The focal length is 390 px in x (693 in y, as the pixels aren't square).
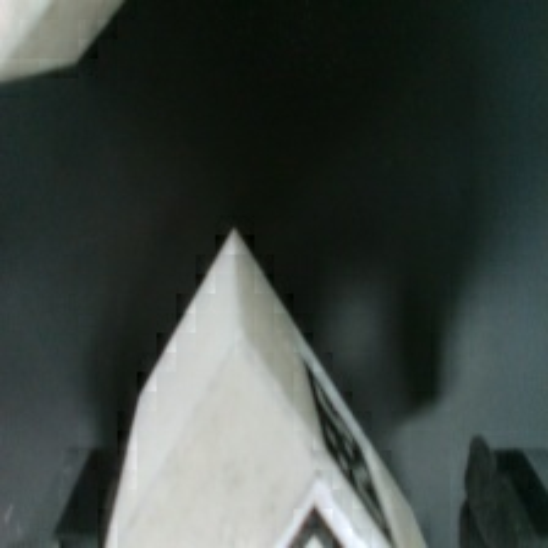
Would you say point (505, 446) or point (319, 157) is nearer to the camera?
point (319, 157)

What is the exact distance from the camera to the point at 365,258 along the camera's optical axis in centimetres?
8.8

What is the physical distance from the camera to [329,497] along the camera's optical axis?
63mm

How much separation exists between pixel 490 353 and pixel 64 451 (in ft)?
0.332

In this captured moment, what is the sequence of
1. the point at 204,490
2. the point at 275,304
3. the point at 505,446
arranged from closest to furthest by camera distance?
the point at 204,490
the point at 275,304
the point at 505,446

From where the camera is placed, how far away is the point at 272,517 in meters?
0.062

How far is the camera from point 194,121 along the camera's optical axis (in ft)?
0.254

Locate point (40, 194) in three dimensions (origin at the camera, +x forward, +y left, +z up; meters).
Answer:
(0.076, 0.047, 0.008)

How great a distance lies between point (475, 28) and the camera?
0.082 metres

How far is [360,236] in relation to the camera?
0.087 metres

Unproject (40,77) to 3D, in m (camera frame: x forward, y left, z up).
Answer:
(0.072, 0.044, 0.020)

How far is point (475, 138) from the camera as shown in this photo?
8.6cm

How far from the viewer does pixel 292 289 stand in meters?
0.087

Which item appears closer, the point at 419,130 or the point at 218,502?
the point at 218,502

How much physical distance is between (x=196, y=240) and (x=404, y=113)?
0.154 feet

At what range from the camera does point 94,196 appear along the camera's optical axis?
0.255 ft

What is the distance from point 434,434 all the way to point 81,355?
0.084m

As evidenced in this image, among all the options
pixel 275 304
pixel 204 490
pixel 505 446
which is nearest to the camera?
pixel 204 490

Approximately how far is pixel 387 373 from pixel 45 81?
8.1 centimetres

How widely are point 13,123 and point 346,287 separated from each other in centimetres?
7.0

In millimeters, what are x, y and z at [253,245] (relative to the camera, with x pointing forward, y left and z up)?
(84, 5, 3)

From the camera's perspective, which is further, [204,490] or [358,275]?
[358,275]

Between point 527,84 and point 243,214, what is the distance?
2.55 inches
